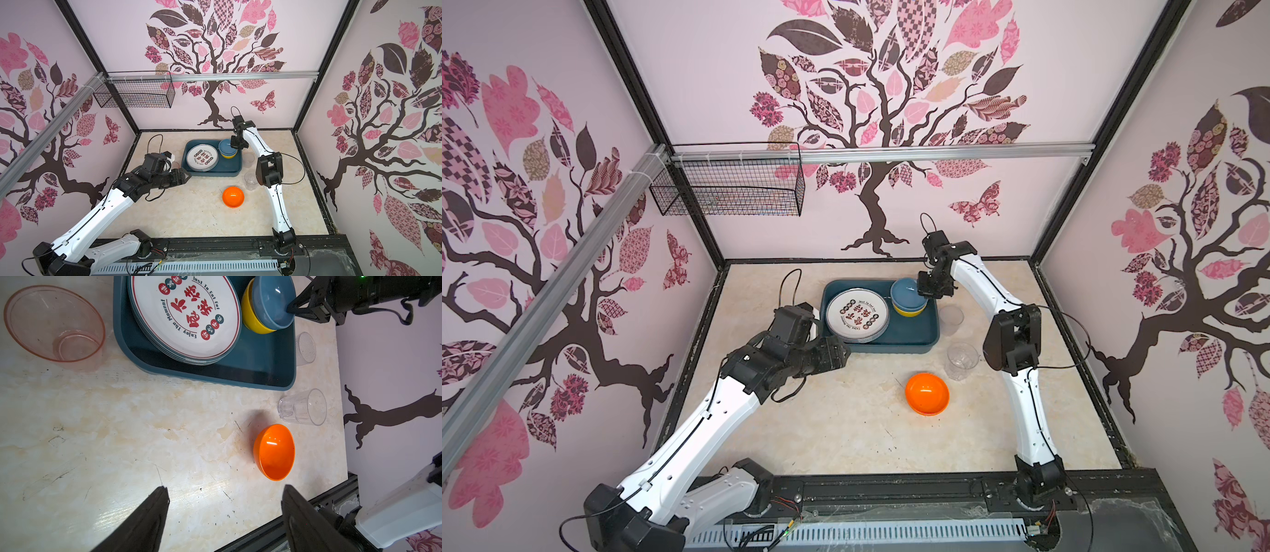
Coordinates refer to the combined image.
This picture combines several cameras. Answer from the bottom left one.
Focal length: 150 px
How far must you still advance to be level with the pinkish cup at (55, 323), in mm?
Approximately 178 millimeters
